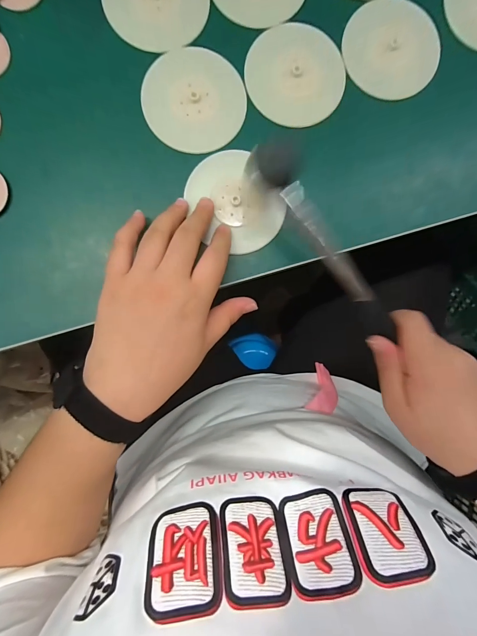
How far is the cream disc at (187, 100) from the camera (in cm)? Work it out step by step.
Opposite edges: (193, 46), (193, 154)
True size: about 9.0 cm
Size in the image = 154 - 46 = 108 px
Focal length: about 310 px
Distance from the camera = focal length * true size / size in the image = 310 * 9.0 / 108 = 25.8 cm
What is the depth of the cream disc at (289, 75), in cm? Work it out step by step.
Opposite edges: (295, 22), (295, 128)
True size: about 9.1 cm
Size in the image = 128 - 22 = 106 px
Distance from the camera = focal length * true size / size in the image = 310 * 9.1 / 106 = 26.6 cm
